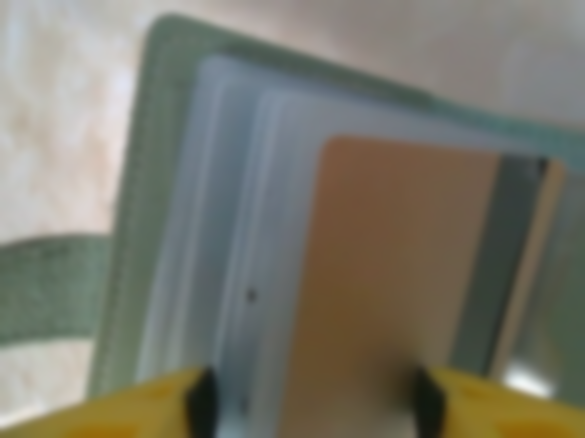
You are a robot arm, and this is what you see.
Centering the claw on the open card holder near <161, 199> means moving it three centimetres left and four centimetres up.
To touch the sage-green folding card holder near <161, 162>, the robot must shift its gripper three centimetres left, five centimetres up and one centimetre forward.
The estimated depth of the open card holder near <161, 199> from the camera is eight centimetres.
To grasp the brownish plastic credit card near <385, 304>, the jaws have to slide right.
